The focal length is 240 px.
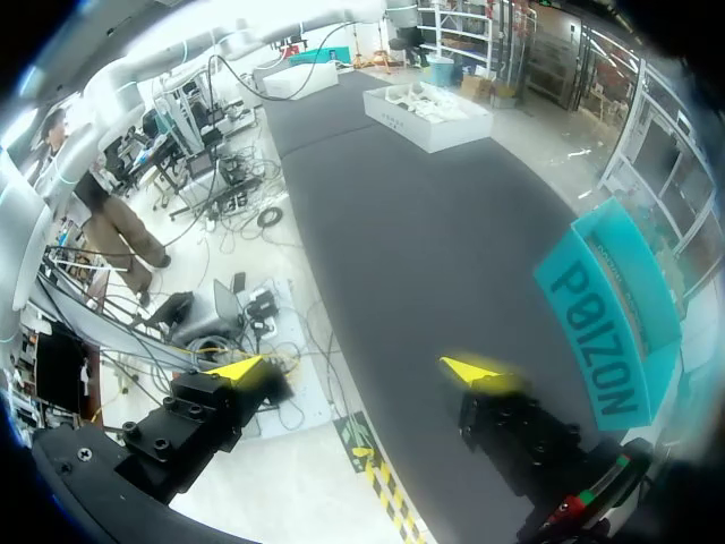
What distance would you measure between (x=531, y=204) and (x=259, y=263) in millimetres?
1437

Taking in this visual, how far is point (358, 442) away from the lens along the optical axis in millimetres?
894

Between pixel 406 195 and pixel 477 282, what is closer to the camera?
pixel 477 282

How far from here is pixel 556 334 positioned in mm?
324

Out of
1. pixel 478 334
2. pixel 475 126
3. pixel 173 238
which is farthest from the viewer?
pixel 173 238

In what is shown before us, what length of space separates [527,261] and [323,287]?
0.426m

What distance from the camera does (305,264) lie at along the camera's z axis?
1380 millimetres

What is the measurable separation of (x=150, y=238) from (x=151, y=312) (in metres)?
0.634

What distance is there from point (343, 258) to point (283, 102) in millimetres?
1135

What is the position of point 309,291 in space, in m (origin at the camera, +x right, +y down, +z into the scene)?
(-0.243, 0.099, 1.274)

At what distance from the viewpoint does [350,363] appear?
37.1 centimetres

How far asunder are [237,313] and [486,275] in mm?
1143

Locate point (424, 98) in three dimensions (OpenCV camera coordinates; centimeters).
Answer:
(25.2, -63.5, 67.0)

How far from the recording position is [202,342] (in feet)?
3.025

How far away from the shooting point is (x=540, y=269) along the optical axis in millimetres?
364

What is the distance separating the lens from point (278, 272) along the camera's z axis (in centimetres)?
137.8

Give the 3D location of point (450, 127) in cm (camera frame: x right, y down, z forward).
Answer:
(27.1, -41.4, 54.8)

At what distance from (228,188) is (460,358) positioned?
2.122 metres

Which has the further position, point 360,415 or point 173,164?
point 173,164

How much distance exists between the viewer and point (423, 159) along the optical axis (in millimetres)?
595

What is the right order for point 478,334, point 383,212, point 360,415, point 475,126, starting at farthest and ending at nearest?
1. point 360,415
2. point 475,126
3. point 383,212
4. point 478,334

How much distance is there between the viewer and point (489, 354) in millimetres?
338

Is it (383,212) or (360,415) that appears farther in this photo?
(360,415)
